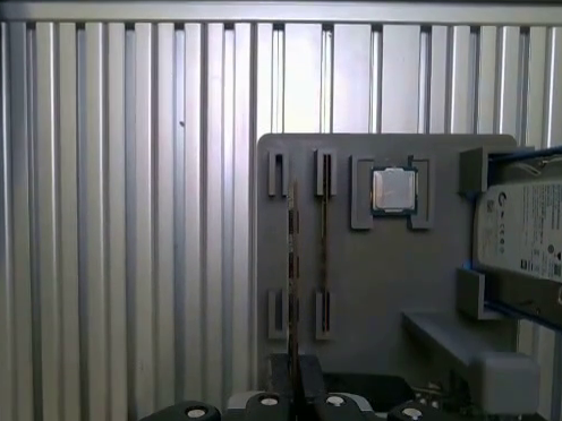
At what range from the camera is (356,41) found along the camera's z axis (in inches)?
14.29

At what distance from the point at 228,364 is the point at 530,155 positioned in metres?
0.267

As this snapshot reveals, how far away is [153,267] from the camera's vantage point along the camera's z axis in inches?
14.05

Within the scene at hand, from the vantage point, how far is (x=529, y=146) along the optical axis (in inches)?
14.27

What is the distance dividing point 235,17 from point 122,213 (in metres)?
0.180

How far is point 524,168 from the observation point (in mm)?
295

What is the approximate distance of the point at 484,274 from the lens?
339 millimetres

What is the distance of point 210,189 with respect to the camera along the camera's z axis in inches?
14.12

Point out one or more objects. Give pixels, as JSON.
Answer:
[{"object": "ram", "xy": [292, 276]}]

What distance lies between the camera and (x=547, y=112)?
0.370 metres

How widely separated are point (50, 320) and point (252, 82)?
0.254 m

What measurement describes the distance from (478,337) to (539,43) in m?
0.240

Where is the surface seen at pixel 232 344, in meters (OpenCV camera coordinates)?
(-0.040, 0.110, 0.360)

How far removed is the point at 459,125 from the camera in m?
0.366

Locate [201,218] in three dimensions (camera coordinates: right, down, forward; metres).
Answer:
(-0.065, 0.007, 0.358)
